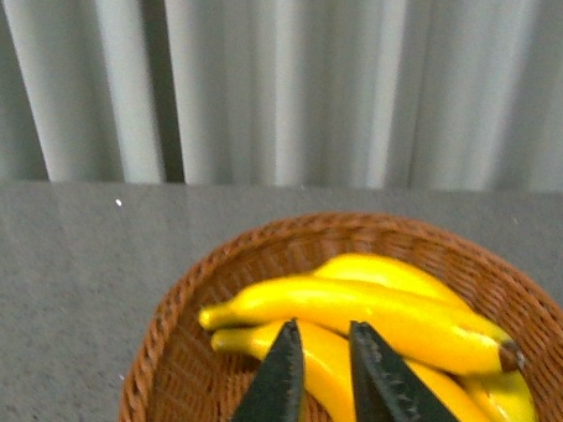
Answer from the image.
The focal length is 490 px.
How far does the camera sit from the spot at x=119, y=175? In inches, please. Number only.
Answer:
25.6
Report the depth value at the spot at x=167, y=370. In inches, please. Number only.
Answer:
11.2
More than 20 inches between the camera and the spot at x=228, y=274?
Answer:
No
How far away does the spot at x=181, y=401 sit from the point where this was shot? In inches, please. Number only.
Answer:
11.1
